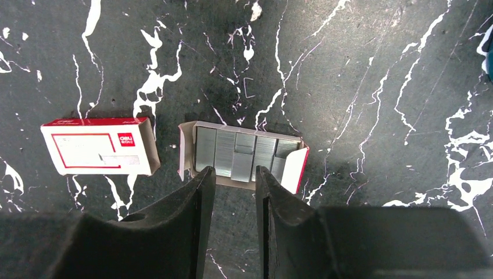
right of the claw: the small red-and-white box at pixel (105, 145)?
A. Yes
B. No
B
What distance along the pointing axis separates the jaws from the small red-and-white box at pixel (105, 145)?
A. 0.042 m
B. 0.022 m
B
